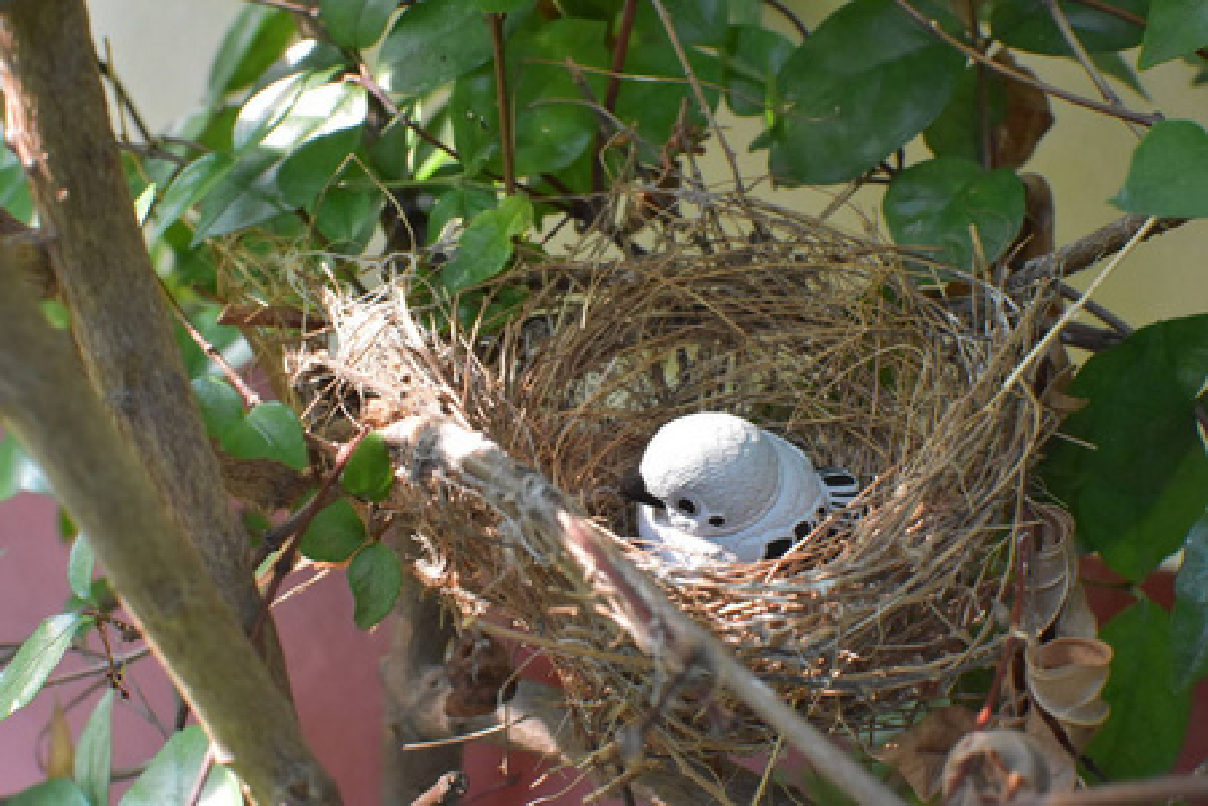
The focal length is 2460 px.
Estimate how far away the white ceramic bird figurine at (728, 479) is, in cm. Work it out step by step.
Endpoints: (623, 488), (860, 488)
True size ≈ 4.7 cm
Size in the image = 860 − 623 = 237 px
Depth = focal length × true size ÷ size in the image = 2460 × 4.7 ÷ 237 = 48.8 cm
